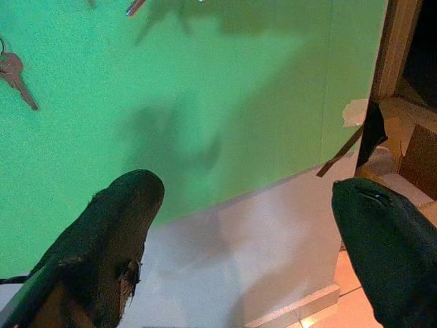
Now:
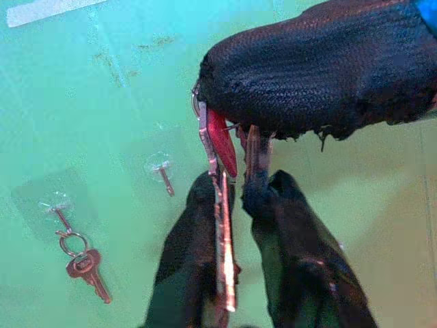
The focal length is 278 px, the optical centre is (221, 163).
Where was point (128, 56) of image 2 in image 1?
out of view
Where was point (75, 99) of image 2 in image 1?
out of view
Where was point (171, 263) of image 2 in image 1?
on the gripper
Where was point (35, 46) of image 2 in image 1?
out of view
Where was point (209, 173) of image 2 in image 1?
moved
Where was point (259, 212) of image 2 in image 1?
on the gripper
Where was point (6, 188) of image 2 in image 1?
out of view
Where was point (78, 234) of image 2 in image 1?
out of view
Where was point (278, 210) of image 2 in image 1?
on the gripper
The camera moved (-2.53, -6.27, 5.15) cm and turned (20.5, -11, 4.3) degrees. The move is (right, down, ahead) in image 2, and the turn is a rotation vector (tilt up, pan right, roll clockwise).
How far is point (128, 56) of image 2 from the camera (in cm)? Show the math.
Match in image 1: out of view, so can't triangulate
Depth by eye ≈ 20.7 cm
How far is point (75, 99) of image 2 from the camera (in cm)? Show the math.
Match in image 1: out of view, so can't triangulate
Depth by eye ≈ 20.6 cm
